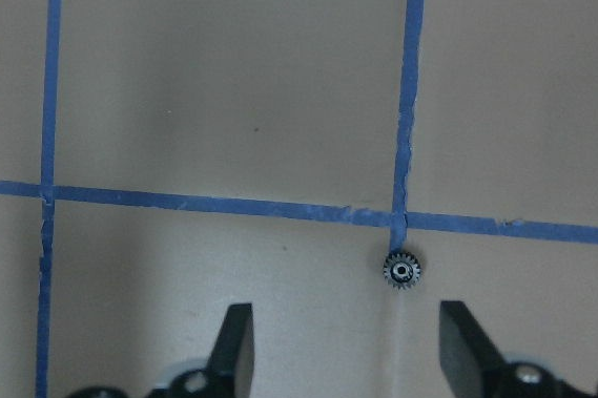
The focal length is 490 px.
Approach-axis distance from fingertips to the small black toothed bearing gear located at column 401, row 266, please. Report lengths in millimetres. 130 mm
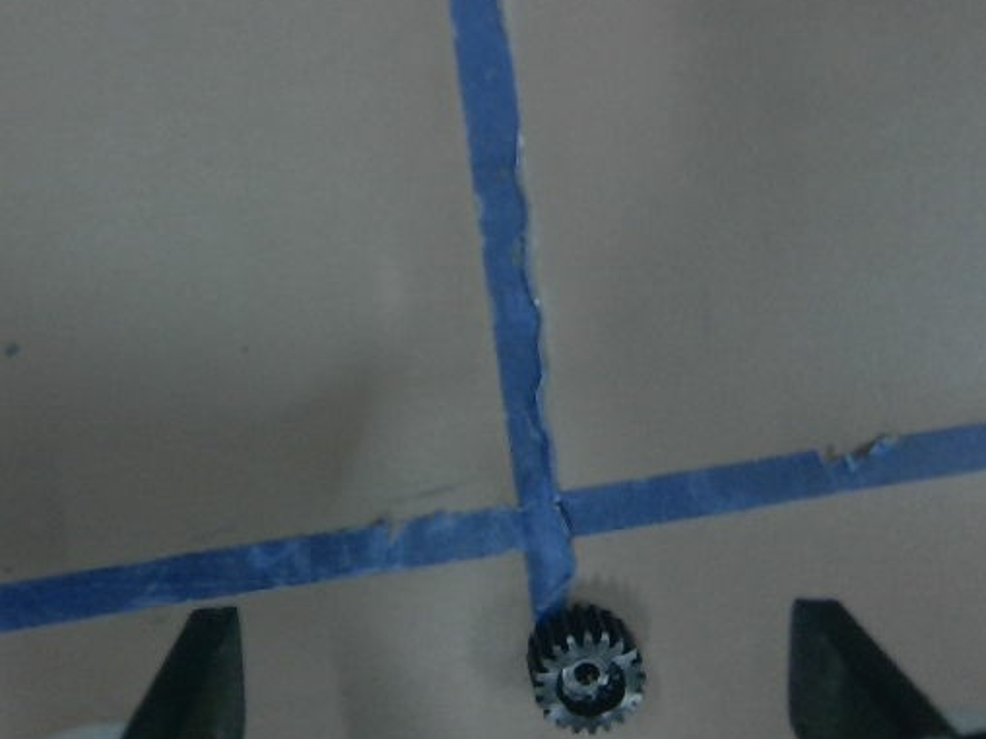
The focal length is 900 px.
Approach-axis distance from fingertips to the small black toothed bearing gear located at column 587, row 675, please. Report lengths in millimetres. 15 mm
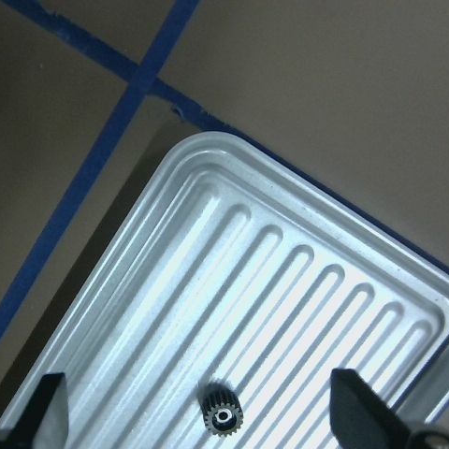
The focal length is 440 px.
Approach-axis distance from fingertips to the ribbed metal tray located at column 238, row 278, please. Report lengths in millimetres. 72 mm
